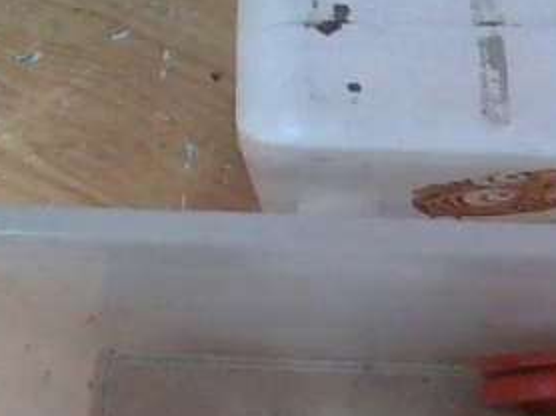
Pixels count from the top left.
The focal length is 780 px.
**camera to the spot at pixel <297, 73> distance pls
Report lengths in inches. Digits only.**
3.6

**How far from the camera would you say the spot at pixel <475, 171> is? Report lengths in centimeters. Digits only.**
9.5

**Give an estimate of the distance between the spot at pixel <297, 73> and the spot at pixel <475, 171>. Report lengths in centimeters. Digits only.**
2.4

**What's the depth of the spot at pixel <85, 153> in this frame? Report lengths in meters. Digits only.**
0.152

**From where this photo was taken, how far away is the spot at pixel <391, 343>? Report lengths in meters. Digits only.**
0.119

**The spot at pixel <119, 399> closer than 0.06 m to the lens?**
Nope.

